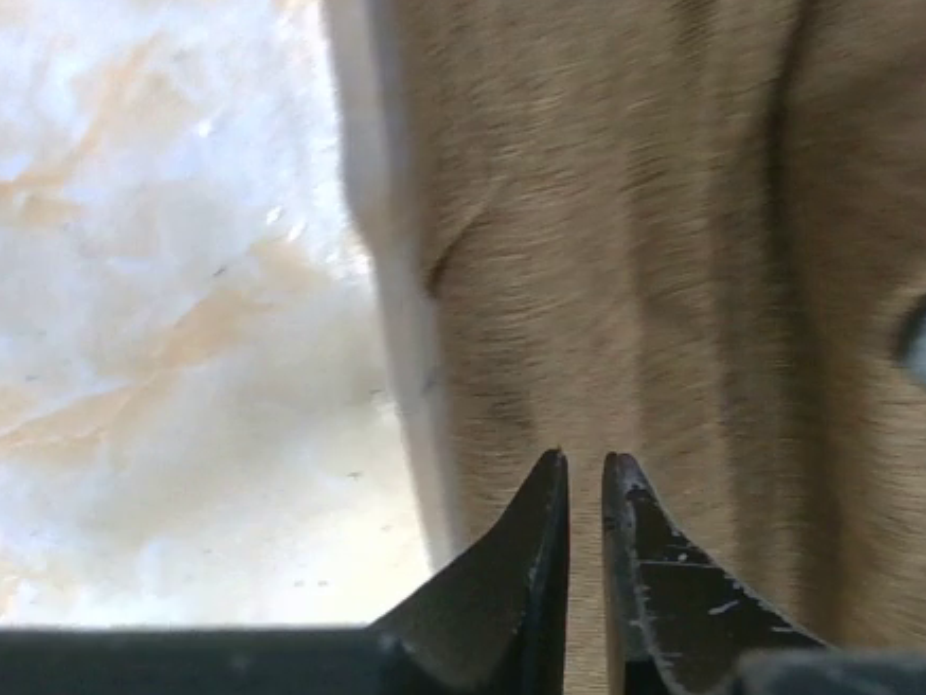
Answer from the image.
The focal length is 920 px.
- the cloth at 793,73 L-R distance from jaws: Right by 4.0 cm.
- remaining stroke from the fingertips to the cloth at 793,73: 7.6 cm.
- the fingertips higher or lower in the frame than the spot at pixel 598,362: Lower.
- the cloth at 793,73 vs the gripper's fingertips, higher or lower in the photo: Higher.
